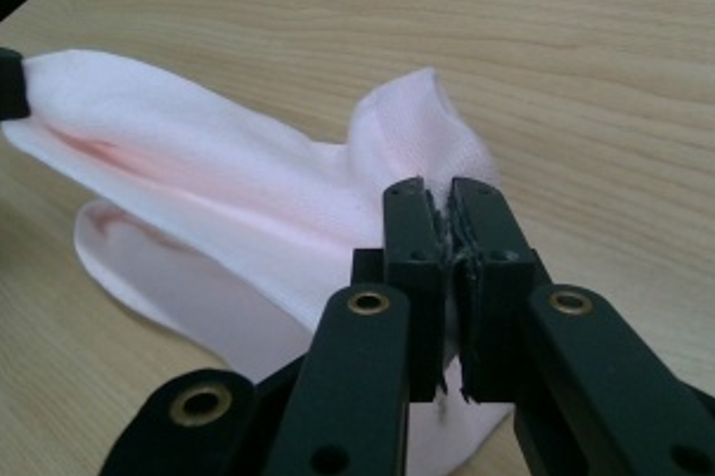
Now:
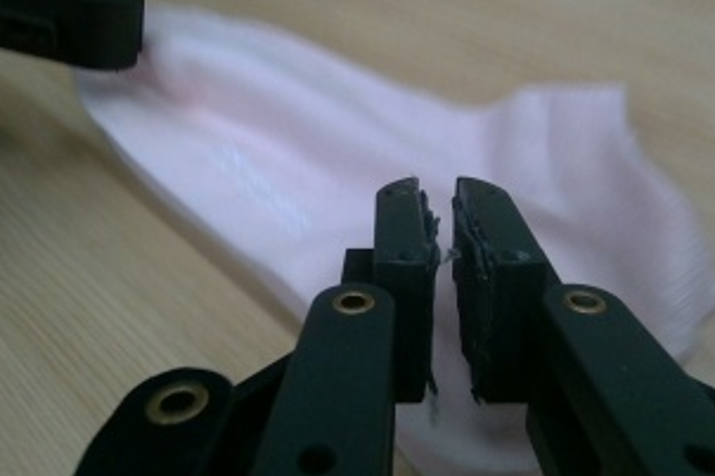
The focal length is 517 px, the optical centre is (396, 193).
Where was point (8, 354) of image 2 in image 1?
[22, 429]
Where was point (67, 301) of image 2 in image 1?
[63, 383]
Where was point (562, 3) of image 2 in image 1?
hidden
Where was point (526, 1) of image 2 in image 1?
hidden
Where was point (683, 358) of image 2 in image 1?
hidden
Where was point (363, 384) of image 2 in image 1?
on the gripper
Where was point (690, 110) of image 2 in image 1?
[514, 174]
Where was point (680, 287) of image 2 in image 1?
hidden
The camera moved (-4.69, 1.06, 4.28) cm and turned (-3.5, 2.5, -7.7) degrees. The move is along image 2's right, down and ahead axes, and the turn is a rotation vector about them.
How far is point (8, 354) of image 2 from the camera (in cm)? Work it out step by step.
Same point in image 1: (22, 429)
Lens distortion: small
Corrected for the turn = (22, 429) rotated by (3.5, -2.5, 7.7) degrees = (-31, 346)
Shift in x = -31 - 8 = -39 px
Pixels from centre = -31 - 396 = -427 px
Depth = (focal length * move right - pixels from centre * move ahead) / shift = (517 * (-4.69) - (-427) * 4.28) / (-39) = (-2424.73 - (-1827.56)) / (-39) = -597.17 / (-39) = 15.3 cm
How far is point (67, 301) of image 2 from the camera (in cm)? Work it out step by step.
Same point in image 1: (63, 383)
Lens distortion: small
Corrected for the turn = (63, 383) rotated by (3.5, -2.5, 7.7) degrees = (16, 305)
Shift in x = 16 - 67 = -51 px
Pixels from centre = 16 - 396 = -380 px
Depth = (focal length * move right - pixels from centre * move ahead) / shift = (517 * (-4.69) - (-380) * 4.28) / (-51) = (-2424.73 - (-1626.4)) / (-51) = -798.33 / (-51) = 15.7 cm
